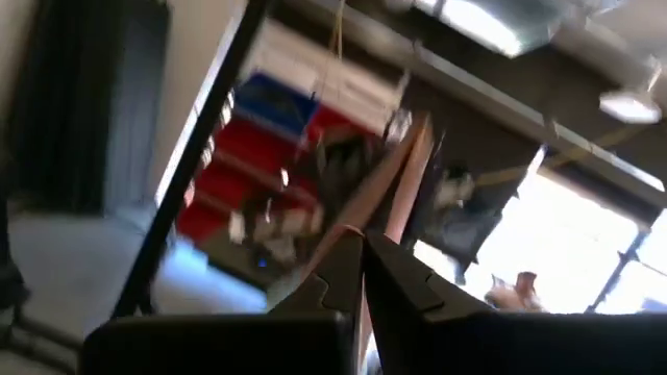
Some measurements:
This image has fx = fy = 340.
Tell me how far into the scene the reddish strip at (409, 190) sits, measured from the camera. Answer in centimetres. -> The camera is 18.4 cm from the reddish strip at (409, 190).
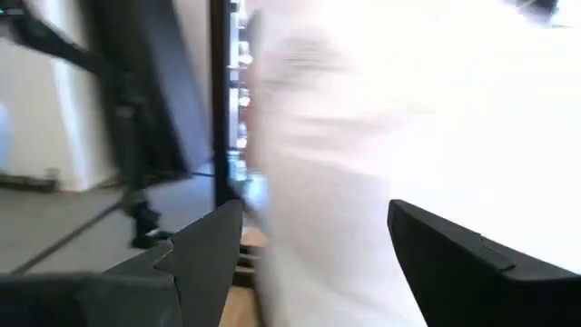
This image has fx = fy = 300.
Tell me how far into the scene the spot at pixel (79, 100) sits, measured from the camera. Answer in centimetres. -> The camera is 237.6 cm from the spot at pixel (79, 100).
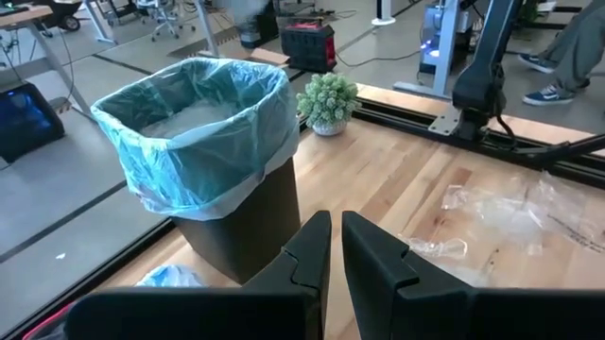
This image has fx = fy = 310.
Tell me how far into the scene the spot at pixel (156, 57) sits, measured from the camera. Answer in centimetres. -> The camera is 383.5 cm from the spot at pixel (156, 57).
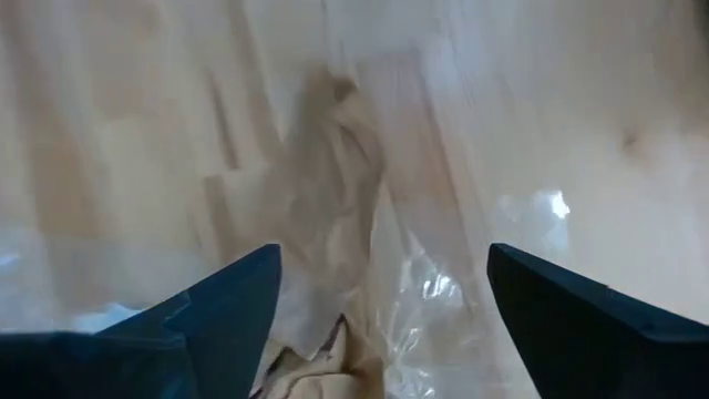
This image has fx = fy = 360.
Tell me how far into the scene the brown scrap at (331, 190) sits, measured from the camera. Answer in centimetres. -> The camera is 16.8 cm from the brown scrap at (331, 190).
